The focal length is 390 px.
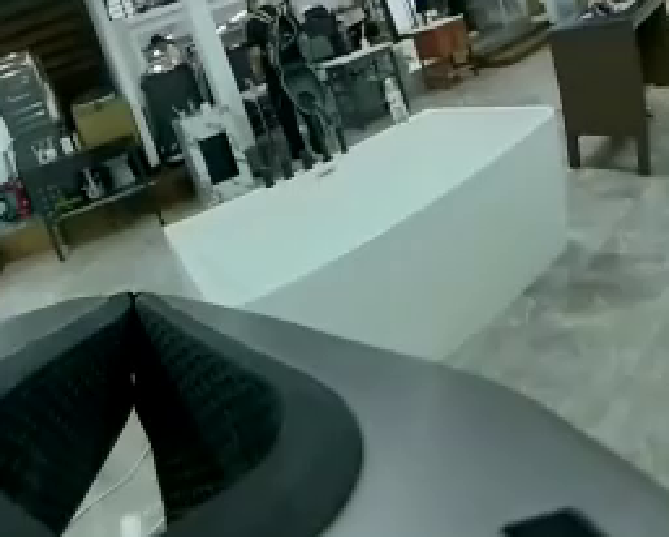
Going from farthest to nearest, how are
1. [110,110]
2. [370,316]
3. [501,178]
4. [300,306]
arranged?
[110,110] > [501,178] > [370,316] > [300,306]

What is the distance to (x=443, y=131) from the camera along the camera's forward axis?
5.746 feet

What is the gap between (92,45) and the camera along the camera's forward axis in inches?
135.56

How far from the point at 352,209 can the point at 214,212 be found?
58.8cm

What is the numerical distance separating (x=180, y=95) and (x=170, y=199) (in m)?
1.059

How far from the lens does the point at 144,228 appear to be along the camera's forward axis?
318.8 cm

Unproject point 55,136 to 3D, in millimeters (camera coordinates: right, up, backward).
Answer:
(-2444, 1059, -2825)

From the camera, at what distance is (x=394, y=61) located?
409.5 centimetres

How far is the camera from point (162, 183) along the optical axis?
3.484 meters

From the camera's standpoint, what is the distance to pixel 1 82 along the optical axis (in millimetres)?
2462

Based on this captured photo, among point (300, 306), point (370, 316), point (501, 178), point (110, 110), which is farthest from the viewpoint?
point (110, 110)

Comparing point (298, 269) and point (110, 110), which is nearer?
point (298, 269)

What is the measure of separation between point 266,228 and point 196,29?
111.10 inches

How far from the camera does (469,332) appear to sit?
1571 millimetres

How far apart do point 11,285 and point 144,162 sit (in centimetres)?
164.4

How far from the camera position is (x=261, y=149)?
147.96 inches

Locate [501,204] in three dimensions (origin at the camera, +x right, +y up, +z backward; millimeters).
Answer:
(573, 184, -1460)

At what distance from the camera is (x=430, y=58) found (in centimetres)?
450.2

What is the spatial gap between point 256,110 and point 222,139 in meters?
0.711

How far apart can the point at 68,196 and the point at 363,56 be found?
3.294m

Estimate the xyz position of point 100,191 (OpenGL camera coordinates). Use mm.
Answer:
(-2056, 589, -3135)

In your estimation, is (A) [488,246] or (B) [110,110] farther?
(B) [110,110]

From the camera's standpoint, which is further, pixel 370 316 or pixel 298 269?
pixel 370 316
